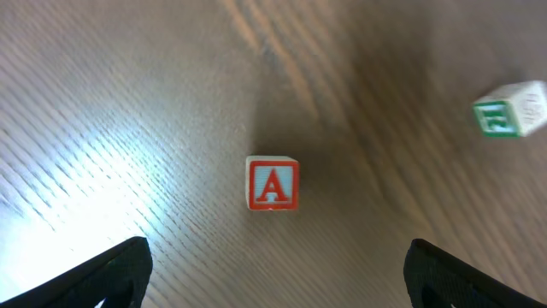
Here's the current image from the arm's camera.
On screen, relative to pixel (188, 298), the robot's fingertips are higher.
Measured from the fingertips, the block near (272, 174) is 2.9 inches away.
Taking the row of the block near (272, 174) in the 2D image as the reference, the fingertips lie below it.
